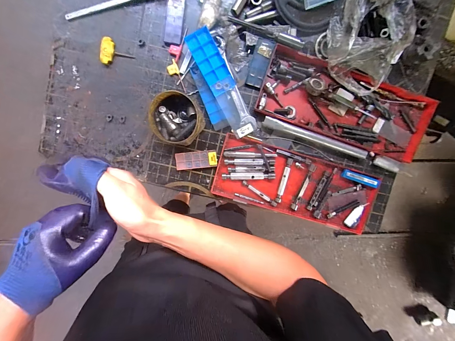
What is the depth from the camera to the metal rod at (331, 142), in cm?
50.2
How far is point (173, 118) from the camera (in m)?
0.448
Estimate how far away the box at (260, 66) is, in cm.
47.9
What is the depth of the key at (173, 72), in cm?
49.2
